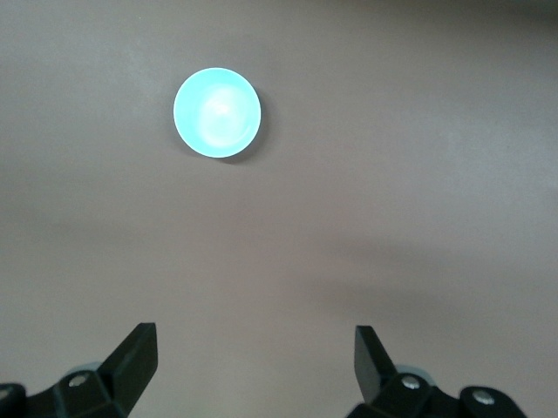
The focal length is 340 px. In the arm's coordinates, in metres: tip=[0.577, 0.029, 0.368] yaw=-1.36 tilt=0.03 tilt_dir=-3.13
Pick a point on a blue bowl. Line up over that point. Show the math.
Blue bowl: at (218, 111)
Spot straight below the gripper: (273, 213)
Offset right in the image ≈ -0.078 m
Offset up in the image ≈ 0.156 m
Image right, in the arm's axes = (cos(yaw), sin(yaw)) = (cos(-1.36), sin(-1.36)) = (0.209, -0.978)
Image up, in the arm's axes = (-sin(yaw), cos(yaw)) = (0.978, 0.209)
Move = offset right × image right + offset up × image up = -0.078 × (0.209, -0.978) + 0.156 × (0.978, 0.209) = (0.136, 0.109) m
New position = tip + move = (0.577, 0.029) + (0.136, 0.109) = (0.713, 0.138) m
Length of the move = √(0.136² + 0.109²) = 0.174 m
Lined up before moving (within 0.02 m)? 0.174 ≥ 0.02, so no
